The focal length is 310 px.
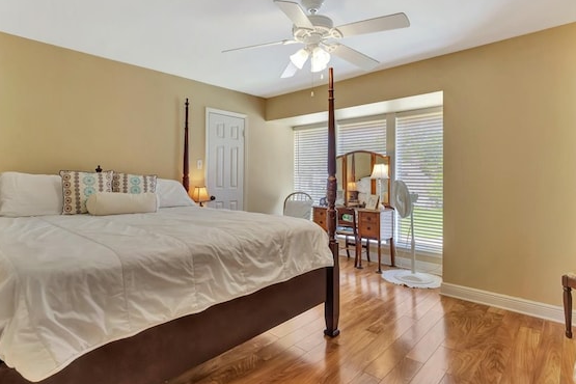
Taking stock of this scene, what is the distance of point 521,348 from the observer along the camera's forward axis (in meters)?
2.15

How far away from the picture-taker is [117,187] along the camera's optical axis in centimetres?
291

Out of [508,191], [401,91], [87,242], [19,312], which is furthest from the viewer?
[401,91]

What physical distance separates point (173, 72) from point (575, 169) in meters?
3.98

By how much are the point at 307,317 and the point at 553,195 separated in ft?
7.26

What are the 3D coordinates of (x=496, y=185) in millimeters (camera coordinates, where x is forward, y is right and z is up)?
(2878, 1861, 64)

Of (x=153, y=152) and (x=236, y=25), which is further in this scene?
(x=153, y=152)

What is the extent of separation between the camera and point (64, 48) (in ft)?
9.67

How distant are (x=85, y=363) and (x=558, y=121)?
11.3 feet

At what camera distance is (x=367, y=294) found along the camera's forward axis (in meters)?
3.10

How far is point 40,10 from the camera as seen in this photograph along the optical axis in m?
2.28

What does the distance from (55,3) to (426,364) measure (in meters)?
3.47

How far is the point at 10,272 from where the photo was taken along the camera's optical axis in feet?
3.39

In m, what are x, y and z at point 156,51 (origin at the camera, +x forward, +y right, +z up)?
(3.05, -1.31, 1.40)

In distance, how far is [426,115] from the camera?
393cm

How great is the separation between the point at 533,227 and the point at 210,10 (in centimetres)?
313

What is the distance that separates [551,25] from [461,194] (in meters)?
1.52

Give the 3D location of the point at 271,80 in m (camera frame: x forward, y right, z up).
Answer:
(4.01, -0.22, 1.44)

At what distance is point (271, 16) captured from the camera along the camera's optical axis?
238 cm

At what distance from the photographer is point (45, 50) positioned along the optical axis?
9.35ft

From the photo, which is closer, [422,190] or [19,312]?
[19,312]

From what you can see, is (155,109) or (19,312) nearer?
(19,312)

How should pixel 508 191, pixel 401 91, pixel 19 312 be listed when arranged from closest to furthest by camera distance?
pixel 19 312
pixel 508 191
pixel 401 91
